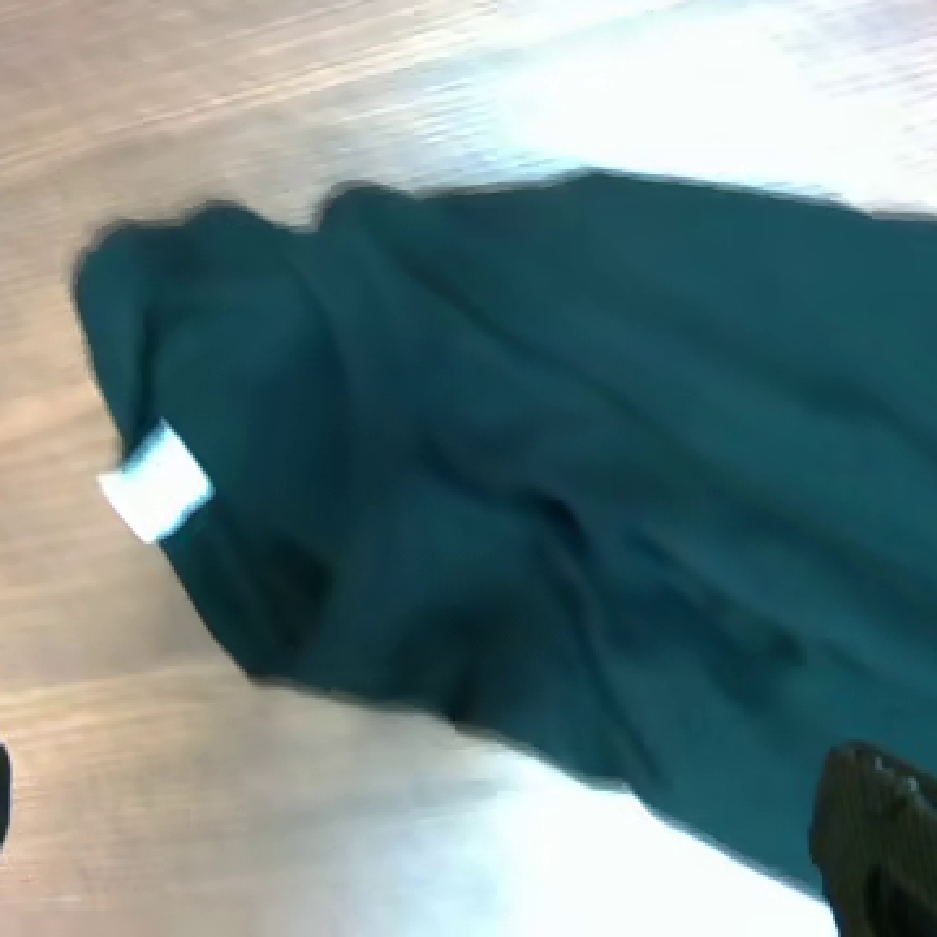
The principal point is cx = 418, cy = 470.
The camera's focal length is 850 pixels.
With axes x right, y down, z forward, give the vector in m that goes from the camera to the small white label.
(-0.102, 0.008, 0.334)
